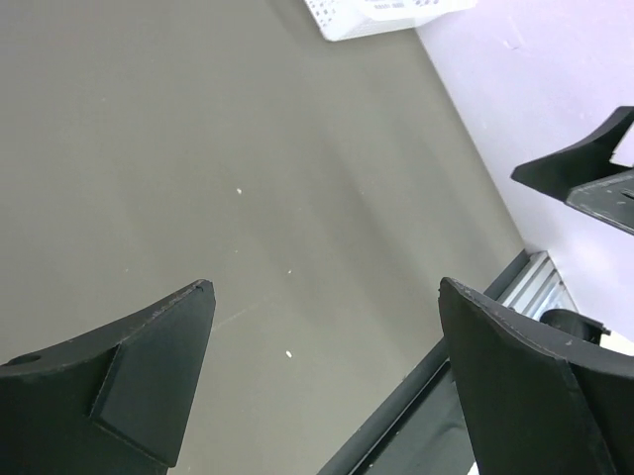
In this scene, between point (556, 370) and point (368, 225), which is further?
point (368, 225)

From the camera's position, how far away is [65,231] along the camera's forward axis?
328 mm

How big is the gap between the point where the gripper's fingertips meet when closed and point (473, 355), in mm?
58

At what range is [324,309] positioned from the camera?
0.455 m

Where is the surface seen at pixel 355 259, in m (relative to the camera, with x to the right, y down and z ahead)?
(0.043, 0.028, 0.503)

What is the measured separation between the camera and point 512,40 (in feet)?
2.233

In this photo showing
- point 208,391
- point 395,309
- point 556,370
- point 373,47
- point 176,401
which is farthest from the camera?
point 373,47

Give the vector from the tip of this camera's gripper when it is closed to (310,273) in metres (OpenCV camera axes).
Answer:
(-0.015, 0.023, 0.309)

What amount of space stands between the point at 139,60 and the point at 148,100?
1.83 inches

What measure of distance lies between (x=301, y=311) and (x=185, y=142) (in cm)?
22.4

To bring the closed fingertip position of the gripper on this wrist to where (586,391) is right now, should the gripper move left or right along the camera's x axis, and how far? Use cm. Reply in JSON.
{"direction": "right", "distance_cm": 4.3}

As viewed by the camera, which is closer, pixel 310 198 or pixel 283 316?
pixel 283 316

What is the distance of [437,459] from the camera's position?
487 millimetres

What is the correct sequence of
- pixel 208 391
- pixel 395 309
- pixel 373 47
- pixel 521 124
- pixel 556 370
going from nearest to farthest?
pixel 556 370 → pixel 208 391 → pixel 395 309 → pixel 373 47 → pixel 521 124

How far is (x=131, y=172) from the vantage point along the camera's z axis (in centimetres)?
37.2

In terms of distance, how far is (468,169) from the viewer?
72.0cm

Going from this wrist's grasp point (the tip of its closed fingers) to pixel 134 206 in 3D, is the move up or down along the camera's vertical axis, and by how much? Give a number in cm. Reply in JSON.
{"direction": "up", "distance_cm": 4.9}

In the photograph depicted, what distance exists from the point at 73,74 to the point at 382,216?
15.57 inches

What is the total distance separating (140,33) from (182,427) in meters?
0.438

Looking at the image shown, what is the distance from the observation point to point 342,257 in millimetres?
492

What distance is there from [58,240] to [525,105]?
753mm

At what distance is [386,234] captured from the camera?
0.549 metres

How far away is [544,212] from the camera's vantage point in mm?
766

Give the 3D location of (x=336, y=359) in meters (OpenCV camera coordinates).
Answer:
(0.016, 0.141, 0.447)

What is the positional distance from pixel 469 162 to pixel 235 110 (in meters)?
0.465

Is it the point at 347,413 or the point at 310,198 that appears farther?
the point at 310,198

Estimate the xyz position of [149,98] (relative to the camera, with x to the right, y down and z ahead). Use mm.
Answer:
(-181, -147, 402)
